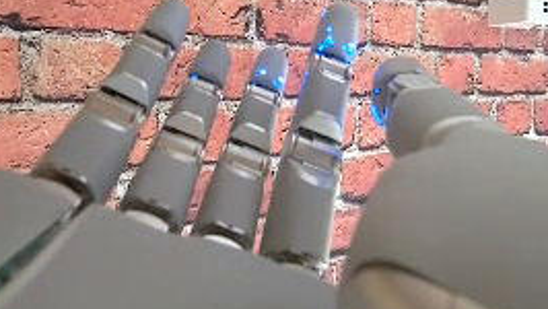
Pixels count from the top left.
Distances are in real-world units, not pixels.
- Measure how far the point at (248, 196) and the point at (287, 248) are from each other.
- Around 0.019 m.
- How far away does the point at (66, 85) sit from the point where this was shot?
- The camera is 0.467 m from the point at (66, 85).
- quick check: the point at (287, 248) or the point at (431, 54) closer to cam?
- The nearer one is the point at (287, 248).
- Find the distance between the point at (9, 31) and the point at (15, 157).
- The distance is about 0.115 m.
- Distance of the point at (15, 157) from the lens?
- The point at (15, 157) sits about 0.450 m away.
